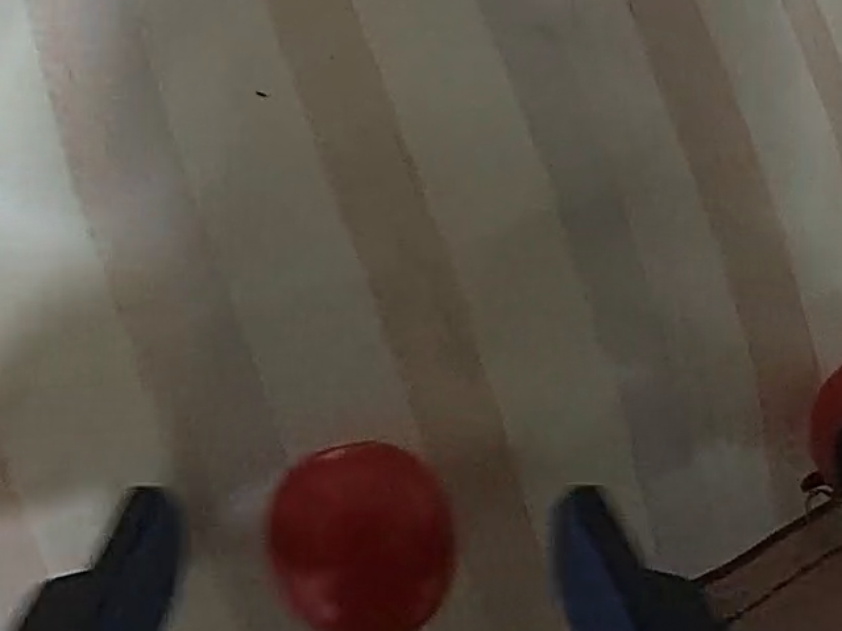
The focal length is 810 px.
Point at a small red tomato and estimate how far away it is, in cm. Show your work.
Location: (359, 522)
Edge pixels: (269, 542), (453, 542)
Apparent span = 453 - 269 = 184 px
Physical span ≈ 2.9 cm
Distance = focal length · physical span / apparent span = 810 · 2.9 / 184 = 12.8 cm
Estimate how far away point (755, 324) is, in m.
0.14
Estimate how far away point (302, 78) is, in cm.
12.5
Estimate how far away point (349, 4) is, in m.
0.13
